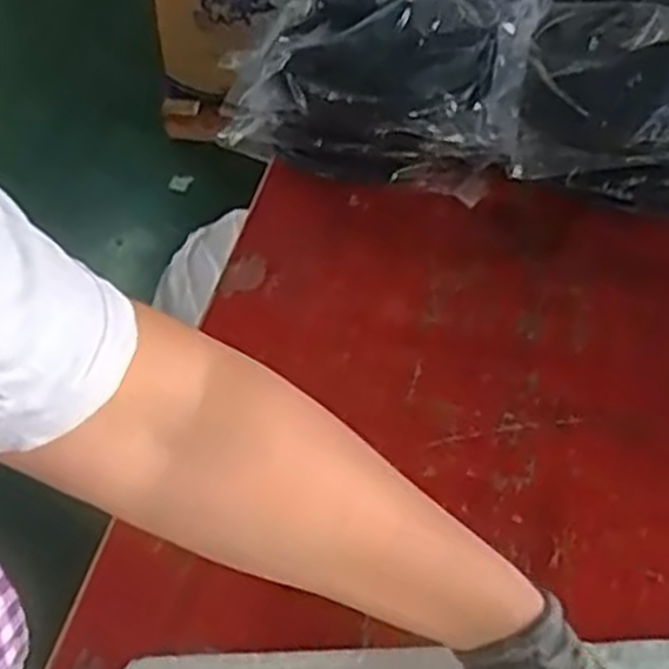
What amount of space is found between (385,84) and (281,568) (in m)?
0.592

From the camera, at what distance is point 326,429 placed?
410mm

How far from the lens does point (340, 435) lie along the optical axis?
41.4cm

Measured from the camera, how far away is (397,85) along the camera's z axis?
879 millimetres

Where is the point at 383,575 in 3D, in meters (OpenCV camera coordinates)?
(0.022, 0.109, 0.417)

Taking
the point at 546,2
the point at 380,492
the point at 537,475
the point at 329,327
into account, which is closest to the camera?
the point at 380,492

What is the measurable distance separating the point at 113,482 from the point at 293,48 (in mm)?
662

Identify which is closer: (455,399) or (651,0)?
(455,399)

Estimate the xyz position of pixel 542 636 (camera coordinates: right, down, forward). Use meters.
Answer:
(0.097, 0.140, 0.430)

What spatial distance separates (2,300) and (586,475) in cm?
52.5

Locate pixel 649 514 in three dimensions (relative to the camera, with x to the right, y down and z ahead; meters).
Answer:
(0.232, 0.131, 0.673)

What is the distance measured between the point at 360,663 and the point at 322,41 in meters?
0.625

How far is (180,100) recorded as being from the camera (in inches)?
83.98

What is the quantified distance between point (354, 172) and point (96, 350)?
23.96 inches

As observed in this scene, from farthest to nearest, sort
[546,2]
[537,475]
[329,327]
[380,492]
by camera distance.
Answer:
[546,2] → [329,327] → [537,475] → [380,492]

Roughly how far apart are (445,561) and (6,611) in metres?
0.219

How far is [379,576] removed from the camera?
41.6cm

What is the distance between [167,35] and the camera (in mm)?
1978

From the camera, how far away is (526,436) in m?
0.715

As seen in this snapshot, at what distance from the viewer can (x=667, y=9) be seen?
0.975 meters

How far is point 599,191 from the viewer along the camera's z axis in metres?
0.867

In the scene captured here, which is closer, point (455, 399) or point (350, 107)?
point (455, 399)

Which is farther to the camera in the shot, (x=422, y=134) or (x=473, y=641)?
(x=422, y=134)
